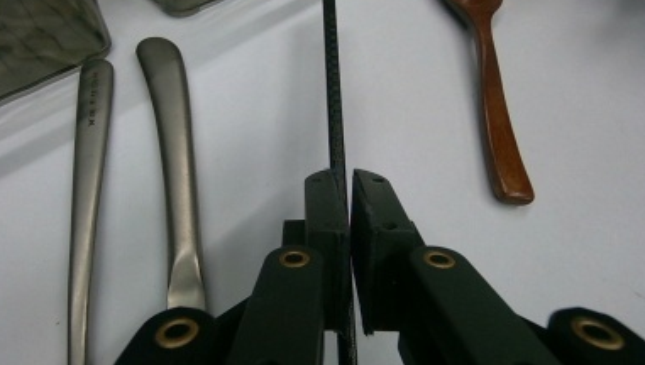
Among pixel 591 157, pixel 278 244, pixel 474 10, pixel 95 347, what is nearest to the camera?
pixel 95 347

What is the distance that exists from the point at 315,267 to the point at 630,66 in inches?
10.00

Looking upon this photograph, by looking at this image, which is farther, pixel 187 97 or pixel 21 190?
pixel 187 97

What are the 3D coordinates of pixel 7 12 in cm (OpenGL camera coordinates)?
(-10.7, 5.8, -12.0)

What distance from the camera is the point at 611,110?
0.653 feet

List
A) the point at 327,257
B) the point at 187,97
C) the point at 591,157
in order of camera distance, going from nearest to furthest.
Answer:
the point at 327,257 → the point at 187,97 → the point at 591,157

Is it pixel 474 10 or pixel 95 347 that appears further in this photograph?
pixel 474 10

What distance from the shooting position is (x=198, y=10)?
18.3cm

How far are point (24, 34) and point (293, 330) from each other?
14.9cm

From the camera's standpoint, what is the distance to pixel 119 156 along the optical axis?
13.7cm

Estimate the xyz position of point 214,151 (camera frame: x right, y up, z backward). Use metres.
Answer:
(-0.043, 0.013, -0.146)

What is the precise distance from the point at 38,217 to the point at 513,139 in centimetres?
19.0

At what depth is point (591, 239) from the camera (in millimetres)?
156

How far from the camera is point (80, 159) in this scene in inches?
5.17

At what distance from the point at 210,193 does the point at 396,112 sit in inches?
3.63

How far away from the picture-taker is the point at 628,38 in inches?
9.32

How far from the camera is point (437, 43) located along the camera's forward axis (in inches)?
8.00

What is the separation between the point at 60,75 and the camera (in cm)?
14.8

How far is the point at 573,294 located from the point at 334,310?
0.112 meters

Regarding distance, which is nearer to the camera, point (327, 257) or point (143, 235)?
point (327, 257)

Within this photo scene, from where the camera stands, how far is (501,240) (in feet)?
0.486

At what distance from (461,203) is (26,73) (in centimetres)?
18.1

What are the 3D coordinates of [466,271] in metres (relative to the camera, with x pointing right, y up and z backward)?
(0.027, -0.016, -0.069)
